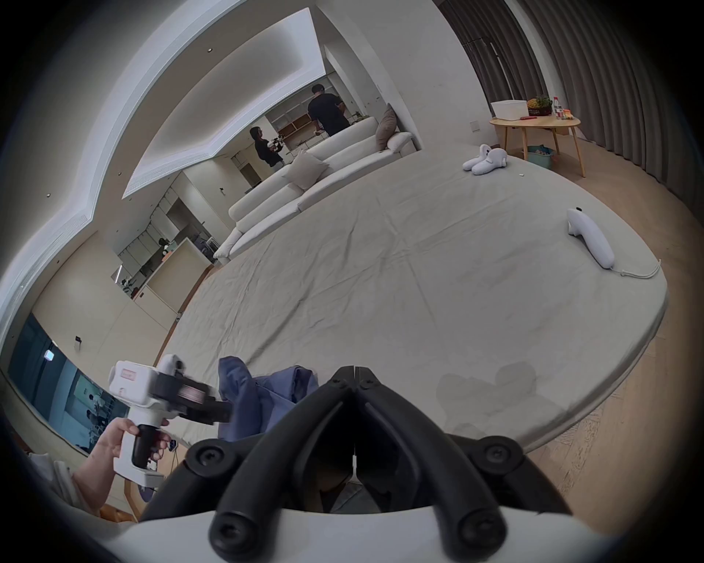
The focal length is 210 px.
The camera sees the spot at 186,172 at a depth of 3597 mm.
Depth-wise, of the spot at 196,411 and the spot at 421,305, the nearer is the spot at 196,411.
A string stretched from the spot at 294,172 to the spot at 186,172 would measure 3909 mm.
